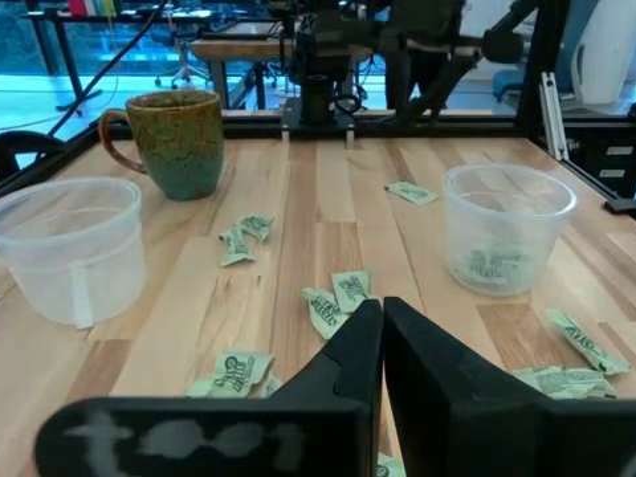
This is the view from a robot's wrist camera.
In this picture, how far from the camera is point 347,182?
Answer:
0.586 m
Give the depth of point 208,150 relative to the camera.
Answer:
0.525 m
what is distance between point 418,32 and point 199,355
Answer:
0.384 m
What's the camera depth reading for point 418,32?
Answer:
0.450 m
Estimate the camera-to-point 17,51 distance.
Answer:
4.218 m
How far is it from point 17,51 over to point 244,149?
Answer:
4.724 m
